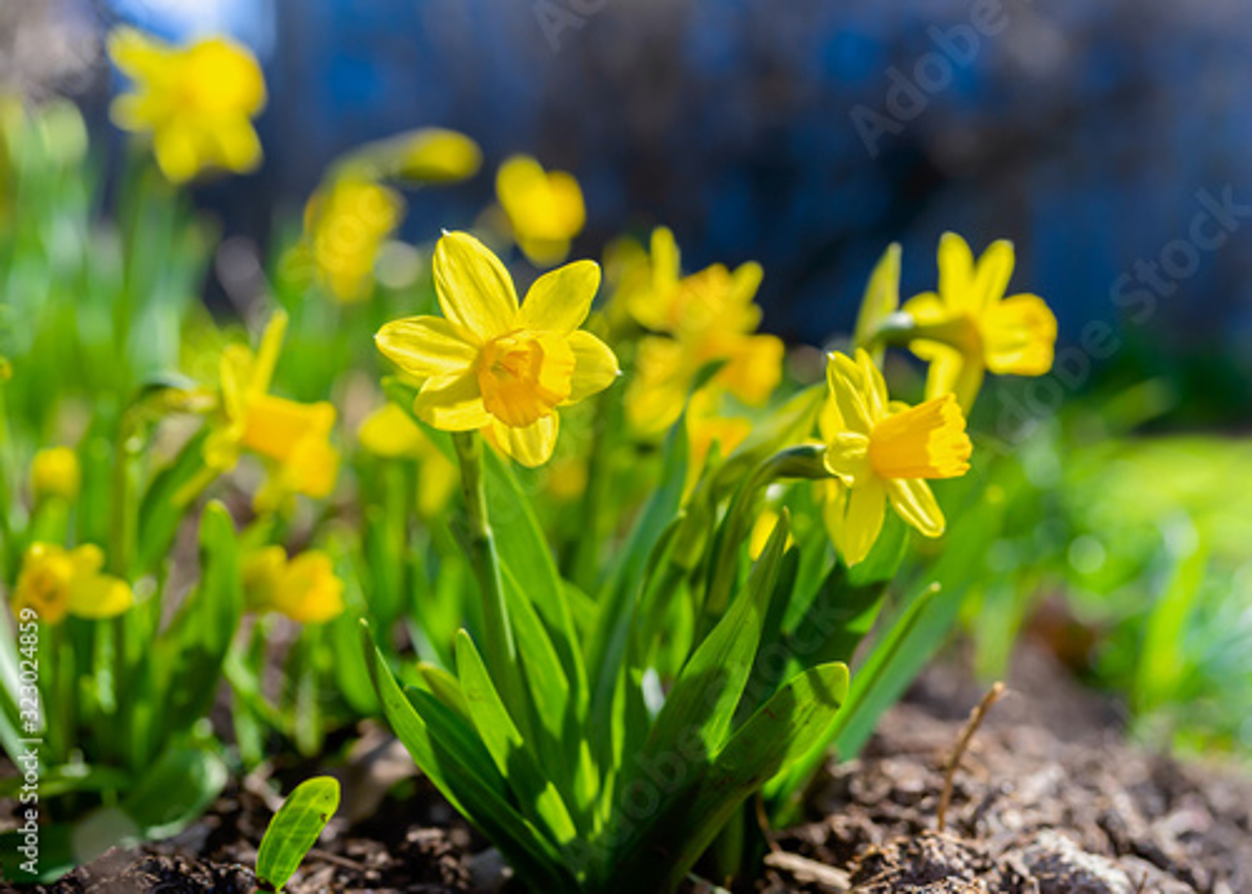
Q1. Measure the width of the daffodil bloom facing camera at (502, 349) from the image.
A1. 2.0 in.

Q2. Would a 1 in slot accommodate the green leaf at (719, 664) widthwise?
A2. Yep.

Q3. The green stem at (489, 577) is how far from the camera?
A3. 16.4 in.

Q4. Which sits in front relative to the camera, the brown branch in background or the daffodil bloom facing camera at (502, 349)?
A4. The daffodil bloom facing camera.

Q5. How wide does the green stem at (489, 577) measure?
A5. 0.2 in.

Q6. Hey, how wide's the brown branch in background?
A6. 0.1 in.

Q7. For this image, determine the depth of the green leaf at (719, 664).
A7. 16.1 in.

